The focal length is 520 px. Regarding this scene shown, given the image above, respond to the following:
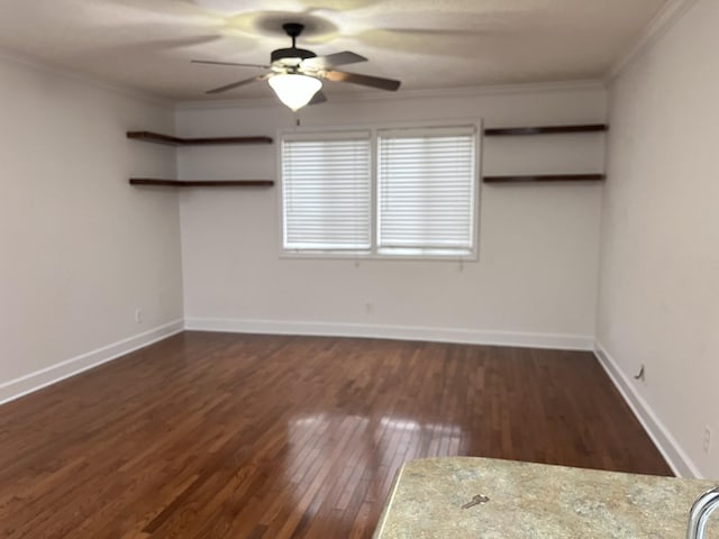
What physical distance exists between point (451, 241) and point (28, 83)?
388 centimetres

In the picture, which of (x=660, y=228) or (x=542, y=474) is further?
(x=660, y=228)

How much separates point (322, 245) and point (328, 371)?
1665 mm

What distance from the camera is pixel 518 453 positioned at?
3021 mm

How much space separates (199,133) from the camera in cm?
584

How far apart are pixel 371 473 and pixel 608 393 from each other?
2.19m

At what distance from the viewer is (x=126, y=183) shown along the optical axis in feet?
16.6

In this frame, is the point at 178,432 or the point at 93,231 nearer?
the point at 178,432

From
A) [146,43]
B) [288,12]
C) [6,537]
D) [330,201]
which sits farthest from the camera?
[330,201]

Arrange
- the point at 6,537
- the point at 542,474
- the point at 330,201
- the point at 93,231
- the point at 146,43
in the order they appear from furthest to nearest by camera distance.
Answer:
the point at 330,201
the point at 93,231
the point at 146,43
the point at 6,537
the point at 542,474

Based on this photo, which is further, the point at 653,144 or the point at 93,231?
the point at 93,231

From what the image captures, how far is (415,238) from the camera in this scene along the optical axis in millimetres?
5484

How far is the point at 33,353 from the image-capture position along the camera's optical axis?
407cm

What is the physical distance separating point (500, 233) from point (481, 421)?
2.31 meters

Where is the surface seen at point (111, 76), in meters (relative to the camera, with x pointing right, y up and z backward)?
(-2.14, 1.66, -4.53)

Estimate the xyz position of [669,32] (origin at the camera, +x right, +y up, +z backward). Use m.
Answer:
(1.83, 1.41, -3.11)

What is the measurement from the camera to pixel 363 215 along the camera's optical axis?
18.3 ft

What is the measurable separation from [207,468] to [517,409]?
2104 mm

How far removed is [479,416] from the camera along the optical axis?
3.56 meters

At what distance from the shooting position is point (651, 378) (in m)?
3.32

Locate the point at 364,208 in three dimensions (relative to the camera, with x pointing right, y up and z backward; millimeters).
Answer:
(54, 648, -5559)

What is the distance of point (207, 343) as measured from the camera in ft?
17.9

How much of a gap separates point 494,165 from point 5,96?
4.13m
